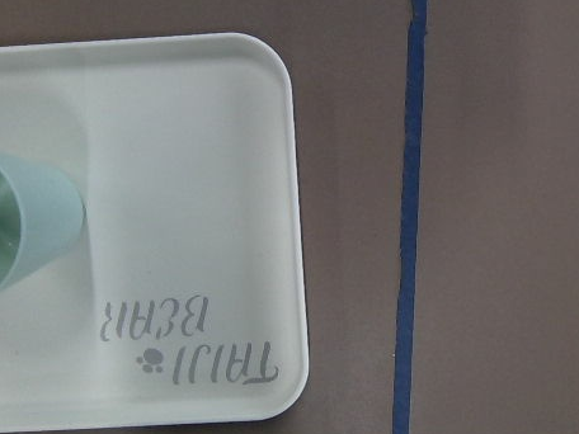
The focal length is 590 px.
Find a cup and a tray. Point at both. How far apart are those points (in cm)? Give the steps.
Cup: at (1, 211), depth ≈ 34.1 cm
Tray: at (170, 320), depth ≈ 34.9 cm
Gap in the image plane ≈ 11.6 cm
Depth gap = 34.9 − 34.1 = 0.8 cm
Straight-line distance = √(gap in the image plane² + depth gap²) = √(11.6² + 0.8²) = 11.6 cm
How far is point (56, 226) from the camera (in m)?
0.302
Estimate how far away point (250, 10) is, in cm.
33.6
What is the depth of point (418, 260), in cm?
34.7
